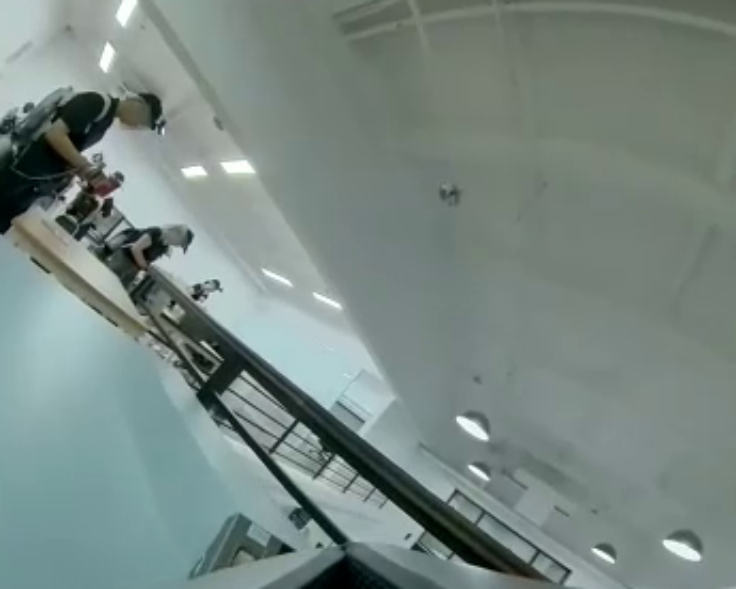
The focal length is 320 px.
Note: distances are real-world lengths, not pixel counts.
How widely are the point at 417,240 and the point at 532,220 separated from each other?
4.398 feet

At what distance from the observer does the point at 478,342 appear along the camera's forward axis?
4.258 metres

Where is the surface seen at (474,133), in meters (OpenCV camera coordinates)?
(0.930, -1.451, 2.792)

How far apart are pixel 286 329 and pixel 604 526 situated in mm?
7522

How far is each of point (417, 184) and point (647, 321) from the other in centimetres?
267.3

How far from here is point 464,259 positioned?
365.5 centimetres

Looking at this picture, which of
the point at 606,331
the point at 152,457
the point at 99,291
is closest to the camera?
the point at 152,457

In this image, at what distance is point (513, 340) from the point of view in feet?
12.619

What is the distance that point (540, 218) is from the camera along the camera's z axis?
2.870 meters

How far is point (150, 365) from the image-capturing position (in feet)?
2.944

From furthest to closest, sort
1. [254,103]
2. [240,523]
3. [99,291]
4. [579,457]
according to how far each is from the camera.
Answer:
[579,457]
[254,103]
[99,291]
[240,523]

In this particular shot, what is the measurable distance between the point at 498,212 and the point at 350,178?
1466 mm

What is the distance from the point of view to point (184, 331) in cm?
266.5

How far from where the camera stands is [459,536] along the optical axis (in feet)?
1.844

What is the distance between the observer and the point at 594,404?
3.452m

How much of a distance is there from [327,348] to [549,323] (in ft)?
13.966

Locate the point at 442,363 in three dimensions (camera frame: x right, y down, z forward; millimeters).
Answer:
(1207, 1079, 5007)

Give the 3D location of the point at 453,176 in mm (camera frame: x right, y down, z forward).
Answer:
(827, -1178, 3170)

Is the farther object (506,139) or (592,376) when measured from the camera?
(592,376)

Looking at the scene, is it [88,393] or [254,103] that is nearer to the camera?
[88,393]

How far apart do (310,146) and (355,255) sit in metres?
1.379

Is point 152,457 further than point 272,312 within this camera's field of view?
No

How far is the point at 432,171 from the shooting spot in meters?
3.283
